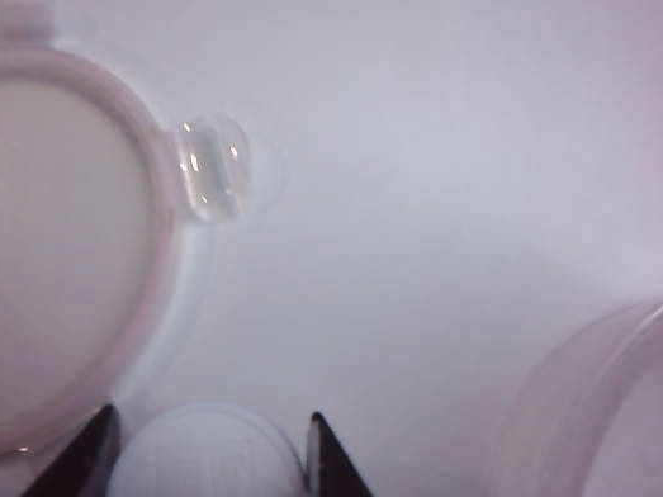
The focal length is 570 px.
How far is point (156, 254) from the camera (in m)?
0.204
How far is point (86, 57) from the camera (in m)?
0.240
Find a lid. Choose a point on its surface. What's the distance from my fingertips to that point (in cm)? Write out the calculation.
Where the fingertips would meet: pixel (210, 415), depth ≈ 9.6 cm
Lid: pixel (13, 199), depth ≈ 22.3 cm
Forward = object depth - fingertip depth = 22.3 - 9.6 = 12.7 cm
Right of the fingertips ≈ -8.8 cm
Down from the fingertips ≈ -3.4 cm
Distance = √(forward² + right² + down²) = √(12.7² + (-8.8)² + (-3.4)²) = 15.8 cm
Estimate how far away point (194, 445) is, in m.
0.108
